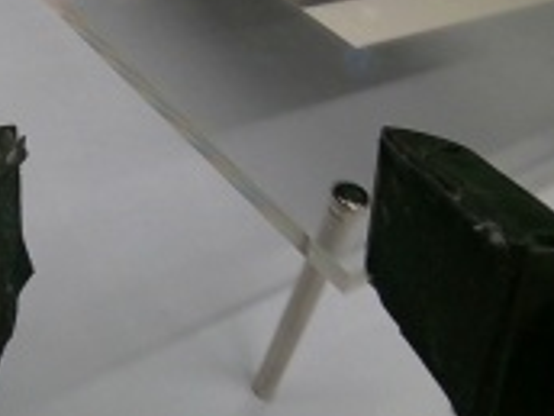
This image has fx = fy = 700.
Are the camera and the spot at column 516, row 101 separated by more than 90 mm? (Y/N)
Y.
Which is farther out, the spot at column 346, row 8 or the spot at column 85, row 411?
The spot at column 346, row 8.
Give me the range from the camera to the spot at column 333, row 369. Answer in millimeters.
200 mm.
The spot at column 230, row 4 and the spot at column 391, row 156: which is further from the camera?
The spot at column 230, row 4.
